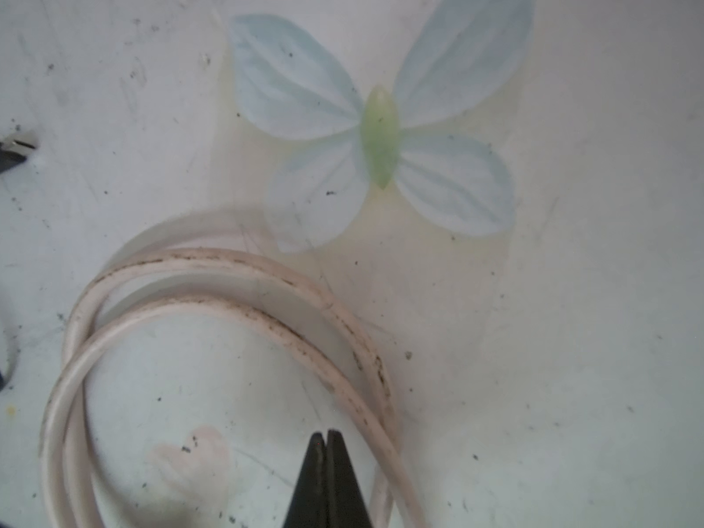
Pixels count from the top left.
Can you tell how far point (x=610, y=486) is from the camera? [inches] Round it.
4in

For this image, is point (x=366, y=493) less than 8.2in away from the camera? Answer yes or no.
Yes

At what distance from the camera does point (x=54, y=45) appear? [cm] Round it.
11cm

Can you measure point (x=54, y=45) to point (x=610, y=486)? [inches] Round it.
10in

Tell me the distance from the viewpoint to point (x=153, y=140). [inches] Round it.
4in

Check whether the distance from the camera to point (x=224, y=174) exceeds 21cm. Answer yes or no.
No

